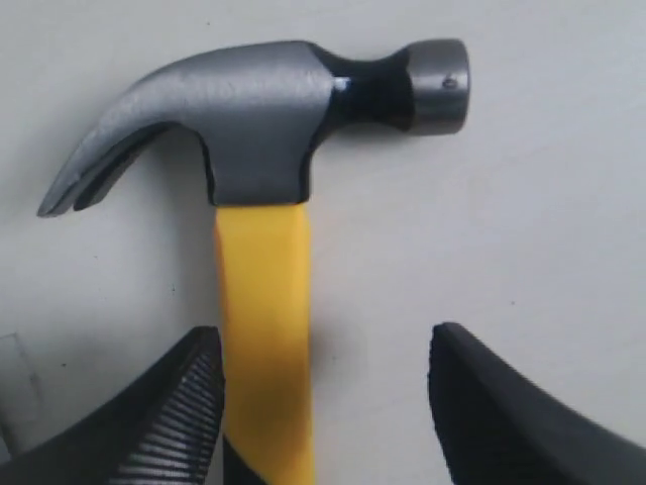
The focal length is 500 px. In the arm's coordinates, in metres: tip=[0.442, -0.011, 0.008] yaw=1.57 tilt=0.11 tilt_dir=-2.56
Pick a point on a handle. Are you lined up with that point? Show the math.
Handle: pixel (262, 293)
Spot straight below the gripper: (325, 296)
Error right in the image ≈ -0.015 m
Error up in the image ≈ 0.010 m
Image right, in the arm's axes = (cos(yaw), sin(yaw)) = (cos(1.57), sin(1.57)) = (0.001, 1.000)
Image up, in the arm's axes = (-sin(yaw), cos(yaw)) = (-1.000, 0.001)
Move = error right × image right + error up × image up = -0.015 × (0.001, 1.000) + 0.010 × (-1.000, 0.001) = (-0.010, -0.015) m
Goal = tip + move = (0.442, -0.011) + (-0.010, -0.015) = (0.432, -0.026) m
Length of the move = √((-0.010)² + (-0.015)²) = 0.018 m
Lined up (within 0.02 m)? 0.018 < 0.02, so yes
